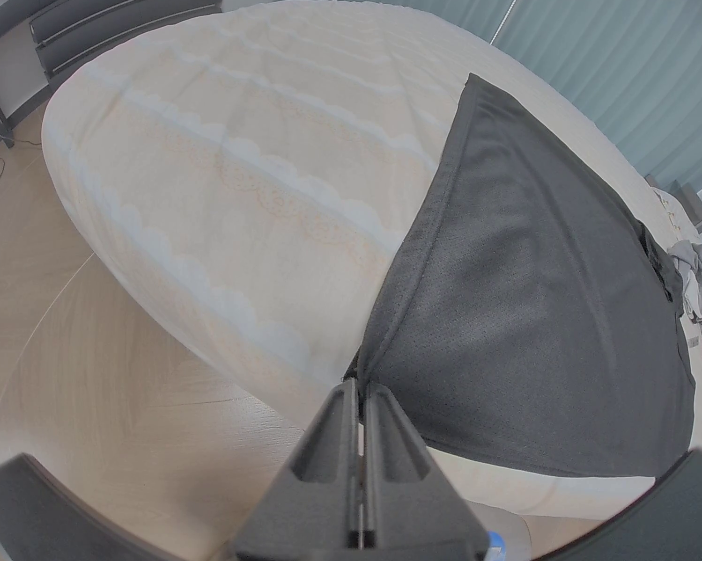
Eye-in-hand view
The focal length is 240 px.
* **camera distance difference the spot at (209, 457) vs the spot at (501, 397) (cm):** 27.1
* **the spot at (494, 57)–the spot at (209, 457) distance (cm):** 129.4
* **range the spot at (515, 195) to the spot at (376, 227) (cm):** 14.1
* **the spot at (376, 227) depth (from camera) (cm):** 12.9
